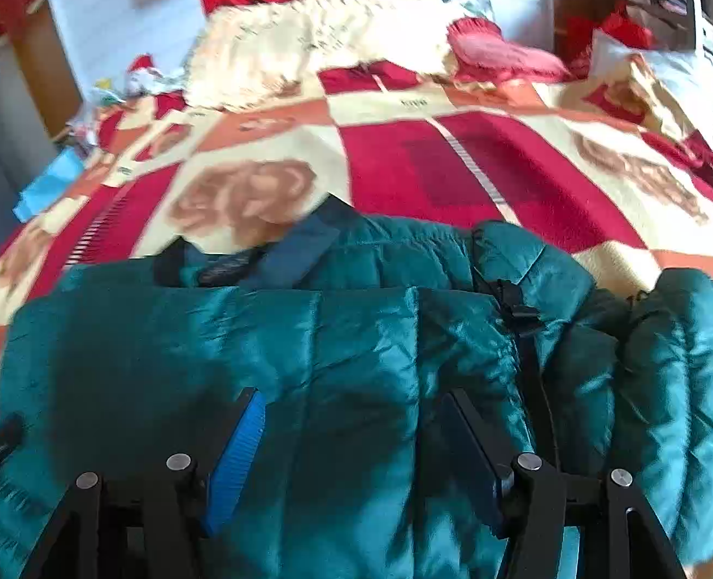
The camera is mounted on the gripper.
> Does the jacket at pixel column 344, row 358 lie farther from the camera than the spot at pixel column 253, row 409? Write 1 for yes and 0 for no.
1
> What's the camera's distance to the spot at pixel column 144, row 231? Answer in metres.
It's about 0.35 metres away.
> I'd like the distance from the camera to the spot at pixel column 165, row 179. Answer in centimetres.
That's 45 centimetres.
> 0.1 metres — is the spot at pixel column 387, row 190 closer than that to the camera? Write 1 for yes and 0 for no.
0
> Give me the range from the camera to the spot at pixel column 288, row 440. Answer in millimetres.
Roughly 128 millimetres.
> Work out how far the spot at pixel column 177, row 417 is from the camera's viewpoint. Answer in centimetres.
Its depth is about 13 centimetres.
